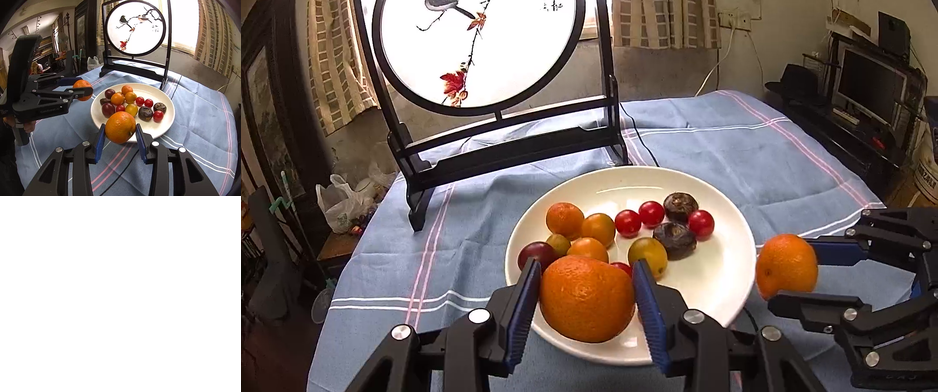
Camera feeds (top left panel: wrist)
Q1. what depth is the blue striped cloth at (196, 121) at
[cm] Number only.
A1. 23.8

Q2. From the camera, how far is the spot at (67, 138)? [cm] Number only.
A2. 21.8

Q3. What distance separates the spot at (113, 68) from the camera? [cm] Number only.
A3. 51.6

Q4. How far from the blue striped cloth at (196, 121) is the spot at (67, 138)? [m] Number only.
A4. 0.413

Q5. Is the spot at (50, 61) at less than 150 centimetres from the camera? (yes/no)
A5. No.

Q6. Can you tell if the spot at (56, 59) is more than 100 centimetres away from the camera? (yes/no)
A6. Yes.

